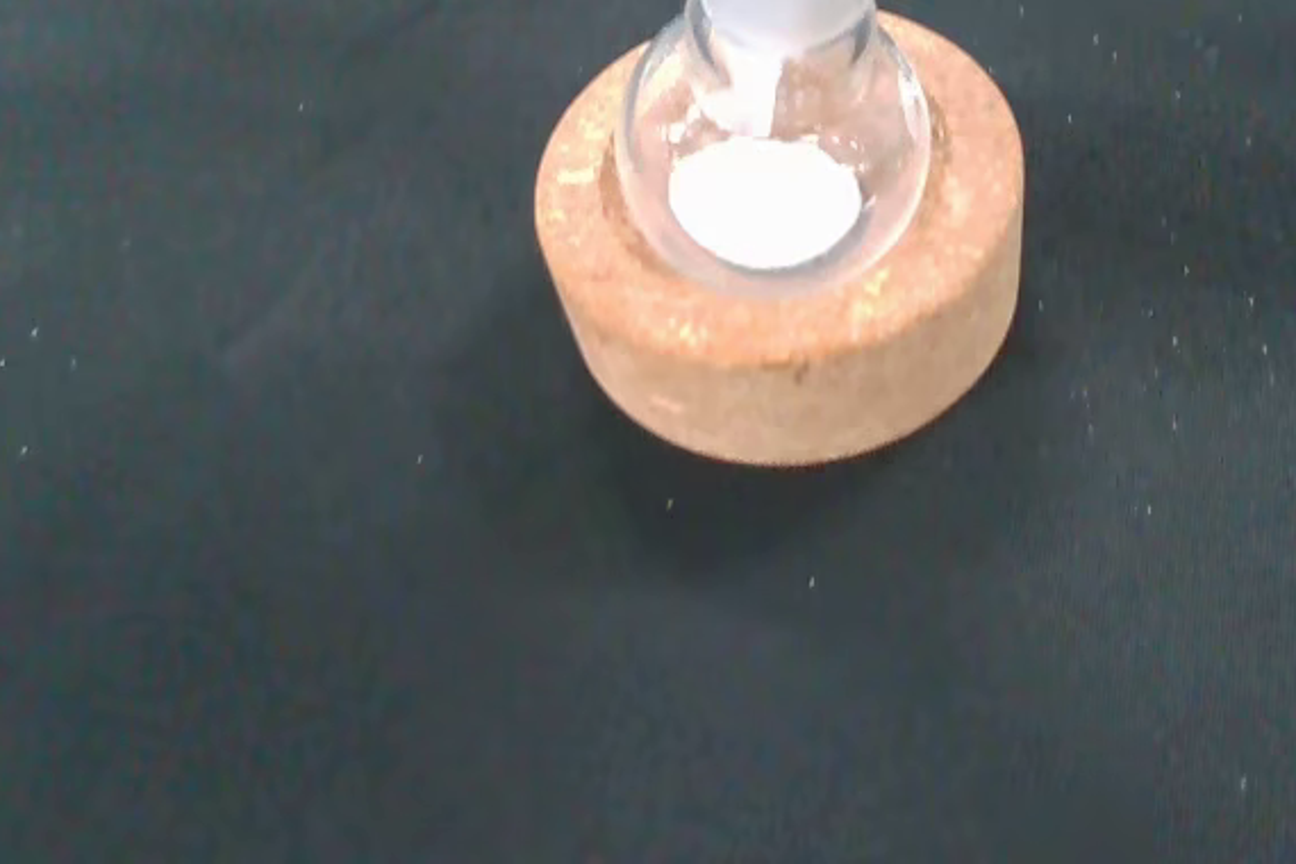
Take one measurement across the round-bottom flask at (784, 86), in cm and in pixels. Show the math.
True span ≈ 4.5 cm
Edge pixels: (639, 65), (927, 107)
Span in pixels = √((927 - 639)² + (107 - 65)²) = 291 px
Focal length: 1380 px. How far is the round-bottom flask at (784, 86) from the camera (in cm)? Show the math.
Distance from the camera = focal length × true span / span in pixels = 1380 × 4.5 / 291 = 21.3 cm
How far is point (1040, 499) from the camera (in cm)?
21.5
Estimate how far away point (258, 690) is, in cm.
21.3
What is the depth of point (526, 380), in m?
0.241
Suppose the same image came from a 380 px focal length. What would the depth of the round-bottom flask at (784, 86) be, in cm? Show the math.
Distance from the camera = focal length × true span / span in pixels = 380 × 4.5 / 291 = 5.9 cm
